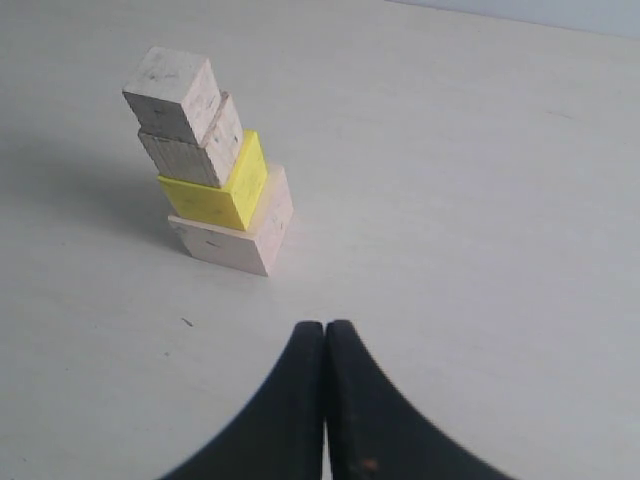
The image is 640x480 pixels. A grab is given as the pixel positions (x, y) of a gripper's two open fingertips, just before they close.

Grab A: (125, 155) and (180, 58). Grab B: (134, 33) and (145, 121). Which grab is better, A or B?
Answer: A

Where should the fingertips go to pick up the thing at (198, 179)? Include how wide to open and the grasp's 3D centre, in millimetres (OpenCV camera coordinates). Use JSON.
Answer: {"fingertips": [[128, 153], [248, 82]], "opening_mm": 90, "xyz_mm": [-82, -66, 317]}

